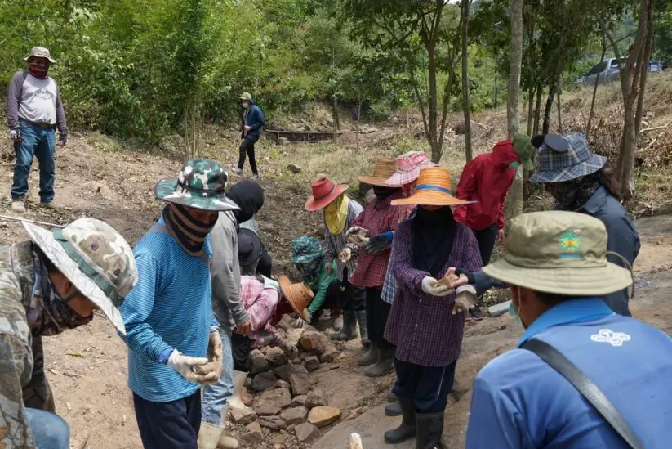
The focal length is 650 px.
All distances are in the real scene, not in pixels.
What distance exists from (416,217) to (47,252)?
2.32 meters

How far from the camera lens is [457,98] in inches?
893

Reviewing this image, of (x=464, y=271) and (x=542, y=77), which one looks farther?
(x=542, y=77)

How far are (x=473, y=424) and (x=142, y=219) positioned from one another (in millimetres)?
8126

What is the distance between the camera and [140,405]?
2.94 m

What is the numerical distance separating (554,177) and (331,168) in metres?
12.0

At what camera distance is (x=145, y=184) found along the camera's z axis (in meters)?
11.0

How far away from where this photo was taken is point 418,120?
2333 centimetres

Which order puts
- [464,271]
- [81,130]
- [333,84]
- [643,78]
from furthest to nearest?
1. [333,84]
2. [81,130]
3. [643,78]
4. [464,271]

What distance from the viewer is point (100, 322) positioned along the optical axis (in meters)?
6.10

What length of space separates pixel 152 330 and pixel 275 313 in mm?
3179

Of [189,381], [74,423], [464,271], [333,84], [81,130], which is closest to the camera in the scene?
[189,381]

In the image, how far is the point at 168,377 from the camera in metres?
2.82

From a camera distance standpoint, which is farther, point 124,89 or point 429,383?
point 124,89

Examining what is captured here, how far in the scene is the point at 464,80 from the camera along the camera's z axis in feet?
32.3

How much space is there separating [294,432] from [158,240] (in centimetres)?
272

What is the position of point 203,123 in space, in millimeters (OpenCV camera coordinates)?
(-3536, -2681, 17255)

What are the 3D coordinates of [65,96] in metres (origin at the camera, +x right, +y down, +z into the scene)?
(-5.26, -2.50, 12.45)

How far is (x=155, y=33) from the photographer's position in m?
12.7

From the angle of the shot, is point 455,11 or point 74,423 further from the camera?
point 455,11

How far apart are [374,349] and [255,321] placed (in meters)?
1.07

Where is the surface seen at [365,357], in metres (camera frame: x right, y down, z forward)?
(0.26, 1.17, 5.73)

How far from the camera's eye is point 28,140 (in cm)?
752
